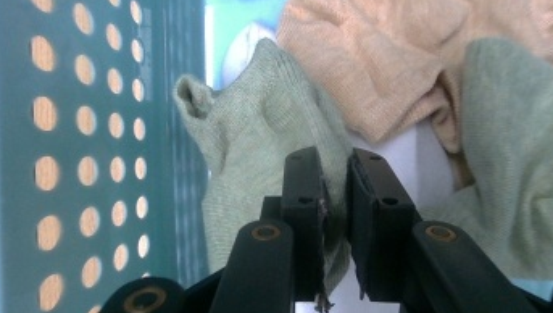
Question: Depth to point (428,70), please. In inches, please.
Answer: 5.0 in

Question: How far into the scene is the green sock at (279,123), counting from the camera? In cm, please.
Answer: 10.1 cm

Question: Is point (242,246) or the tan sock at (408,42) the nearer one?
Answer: point (242,246)

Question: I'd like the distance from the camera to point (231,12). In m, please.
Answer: 0.156 m

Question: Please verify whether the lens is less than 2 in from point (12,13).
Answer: no

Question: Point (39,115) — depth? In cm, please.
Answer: 9.0 cm

